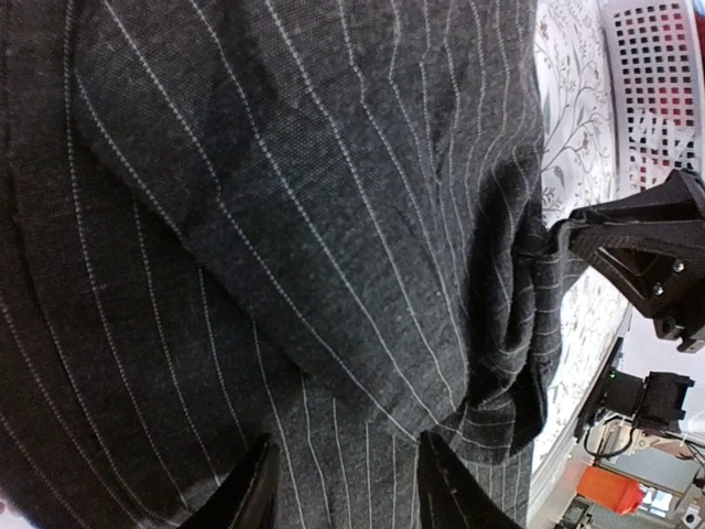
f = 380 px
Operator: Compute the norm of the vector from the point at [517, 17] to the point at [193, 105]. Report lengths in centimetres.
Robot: 9.7
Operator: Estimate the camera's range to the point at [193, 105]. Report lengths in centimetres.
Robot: 6.2
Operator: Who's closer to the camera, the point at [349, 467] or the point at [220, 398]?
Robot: point at [220, 398]
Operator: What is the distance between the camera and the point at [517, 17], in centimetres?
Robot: 9.1
